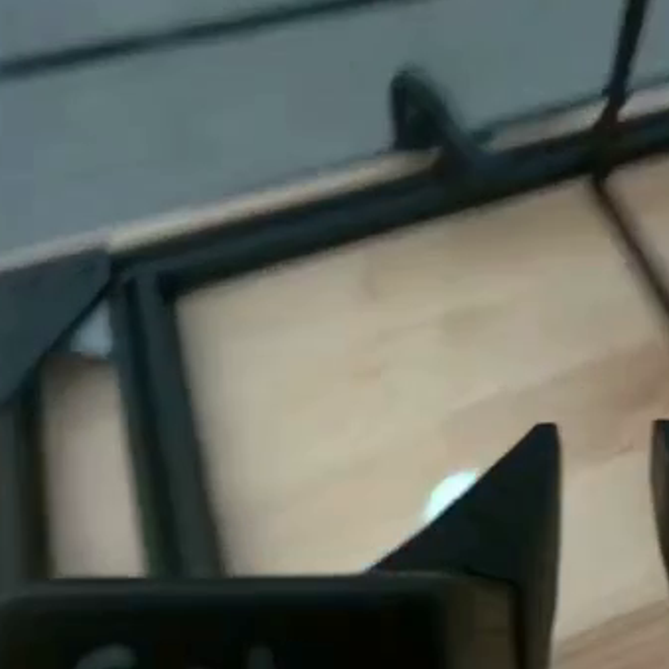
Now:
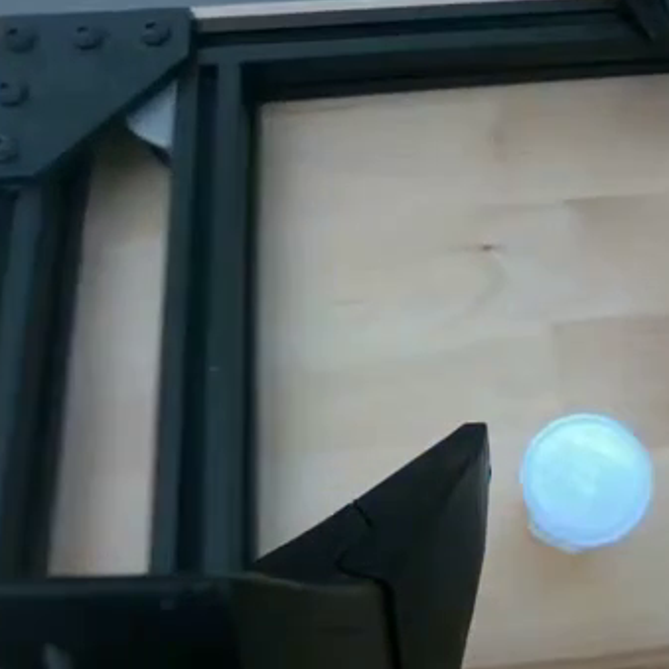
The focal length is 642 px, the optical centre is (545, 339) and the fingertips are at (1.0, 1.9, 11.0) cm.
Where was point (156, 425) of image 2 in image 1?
[146, 563]
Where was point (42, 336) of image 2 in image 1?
[34, 519]
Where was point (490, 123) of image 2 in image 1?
[360, 272]
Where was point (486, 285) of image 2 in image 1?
[384, 398]
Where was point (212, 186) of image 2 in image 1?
[149, 370]
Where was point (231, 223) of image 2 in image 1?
[174, 396]
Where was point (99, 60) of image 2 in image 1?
[38, 298]
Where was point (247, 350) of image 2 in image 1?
[207, 490]
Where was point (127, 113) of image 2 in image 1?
[71, 330]
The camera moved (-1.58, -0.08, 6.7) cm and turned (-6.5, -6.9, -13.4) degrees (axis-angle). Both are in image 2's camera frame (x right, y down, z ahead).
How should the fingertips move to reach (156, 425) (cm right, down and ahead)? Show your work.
In image 1: (146, 563)
Lens distortion: small
Without the rotation = (146, 563) rotated by (6.5, 6.9, 13.4) degrees = (225, 393)
Disparity in x = 225 - 156 = 69 px
Pixels from centre = 225 - 545 = -320 px
Depth = (focal length * move right - pixels from centre * move ahead) / disparity = (642 * (-1.58) - (-320) * 6.7) / 69 = (-1014.36 - (-2144)) / 69 = 1129.64 / 69 = 16.4 cm
Right of the camera = (x - centre x) * depth / focal length = (156 - 545) * 16.4 / 642 = -9.9 cm
Down from the camera = (y - centre y) * depth / focal length = (425 - 339) * 16.4 / 642 = 2.2 cm
From the fingertips = (right, down, depth) - fingertips = (-9.9, 2.2, 16.4) - (1.0, 1.9, 11.0) = (-10.9, 0.3, 5.4) cm
Between the fingers? no
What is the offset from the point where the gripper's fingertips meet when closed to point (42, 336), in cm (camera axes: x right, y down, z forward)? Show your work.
In image 1: (34, 519)
Lens distortion: small
Without the rotation = (34, 519) rotated by (6.5, 6.9, 13.4) degrees = (139, 330)
Disparity in x = 139 - 42 = 97 px
Pixels from centre = 139 - 545 = -406 px
Depth = (focal length * move right - pixels from centre * move ahead) / disparity = (642 * (-1.58) - (-406) * 6.7) / 97 = (-1014.36 - (-2720.2)) / 97 = 1705.84 / 97 = 17.6 cm
Right of the camera ≈ -14.0 cm
Down from the camera ≈ -0.1 cm
From the fingertips = (right, down, depth) - fingertips = (-14.0, -0.1, 17.6) - (1.0, 1.9, 11.0) = (-15.0, -2.0, 6.6) cm
Between the fingers? no
